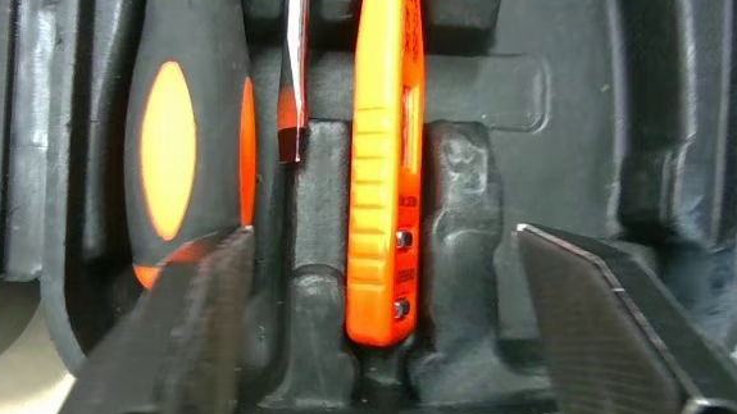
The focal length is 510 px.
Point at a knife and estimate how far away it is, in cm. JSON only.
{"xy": [381, 165], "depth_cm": 10.6}
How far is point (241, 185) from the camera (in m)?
0.104
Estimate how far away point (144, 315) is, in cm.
6.7
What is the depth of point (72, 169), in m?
0.096
